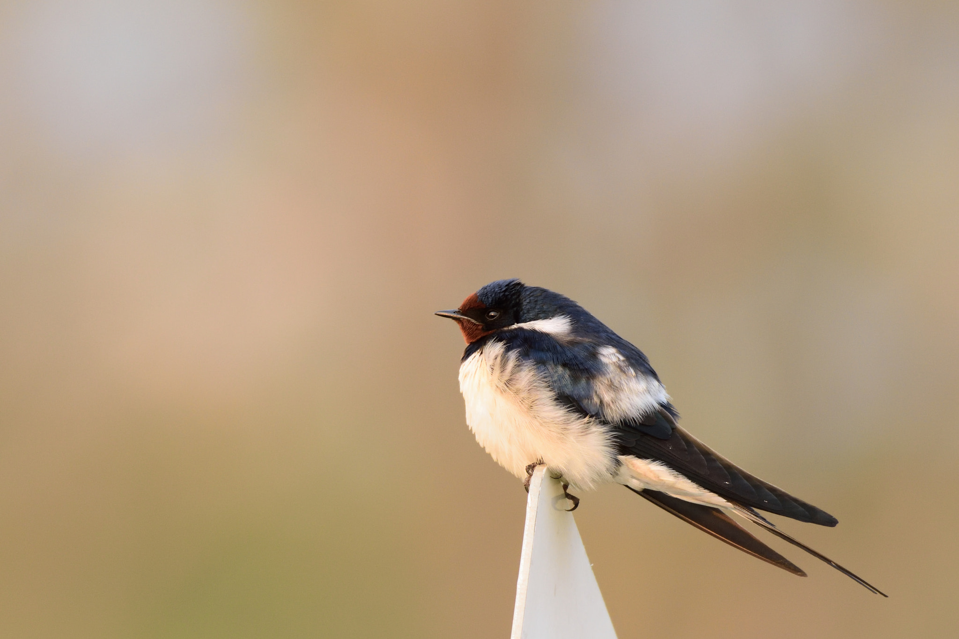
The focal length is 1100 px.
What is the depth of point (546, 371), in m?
0.342
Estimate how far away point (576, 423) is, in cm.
33.7
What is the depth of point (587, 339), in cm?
35.0
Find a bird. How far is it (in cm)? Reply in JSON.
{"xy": [604, 421], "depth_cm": 33.8}
